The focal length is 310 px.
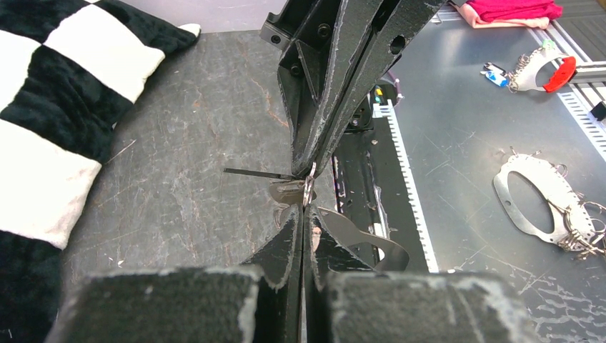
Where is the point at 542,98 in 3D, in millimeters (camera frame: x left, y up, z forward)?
(-470, 149, 612)

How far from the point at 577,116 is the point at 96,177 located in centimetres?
89.6

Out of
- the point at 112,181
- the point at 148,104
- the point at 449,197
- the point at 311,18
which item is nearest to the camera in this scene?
the point at 311,18

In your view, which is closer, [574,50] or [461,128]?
[461,128]

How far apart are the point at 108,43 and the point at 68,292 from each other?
0.421 meters

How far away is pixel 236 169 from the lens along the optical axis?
1.722 ft

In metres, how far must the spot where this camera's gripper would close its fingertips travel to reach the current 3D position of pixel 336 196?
0.360

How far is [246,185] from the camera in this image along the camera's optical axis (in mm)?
522

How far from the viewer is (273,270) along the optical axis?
0.254ft

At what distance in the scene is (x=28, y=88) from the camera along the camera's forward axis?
0.448 metres

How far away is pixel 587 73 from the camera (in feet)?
2.049

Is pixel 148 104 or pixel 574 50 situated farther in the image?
pixel 574 50

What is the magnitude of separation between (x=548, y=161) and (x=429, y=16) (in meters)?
0.524

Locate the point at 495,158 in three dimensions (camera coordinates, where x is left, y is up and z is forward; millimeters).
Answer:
(-328, 25, 535)

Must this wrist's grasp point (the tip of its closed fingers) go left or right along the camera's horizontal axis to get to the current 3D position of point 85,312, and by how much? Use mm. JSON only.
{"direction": "left", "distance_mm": 21}

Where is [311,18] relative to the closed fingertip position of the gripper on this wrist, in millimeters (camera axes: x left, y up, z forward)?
(-4, 102, 18)

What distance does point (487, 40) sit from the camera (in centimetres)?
72.3

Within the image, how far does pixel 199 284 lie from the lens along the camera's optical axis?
33 mm

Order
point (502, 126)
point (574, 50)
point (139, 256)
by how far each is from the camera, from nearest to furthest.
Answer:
point (139, 256)
point (502, 126)
point (574, 50)

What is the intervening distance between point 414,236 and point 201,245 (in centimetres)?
32.0

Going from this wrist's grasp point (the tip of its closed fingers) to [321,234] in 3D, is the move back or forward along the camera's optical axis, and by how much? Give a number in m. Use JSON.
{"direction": "back", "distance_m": 0.043}

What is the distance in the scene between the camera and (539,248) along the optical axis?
1.456ft

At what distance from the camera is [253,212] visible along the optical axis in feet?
1.616

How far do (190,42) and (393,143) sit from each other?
52.0 centimetres

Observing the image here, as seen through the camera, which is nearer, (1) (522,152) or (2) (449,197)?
(2) (449,197)

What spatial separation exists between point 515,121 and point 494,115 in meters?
0.039

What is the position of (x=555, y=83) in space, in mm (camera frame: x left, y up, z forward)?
(-493, 176, 608)
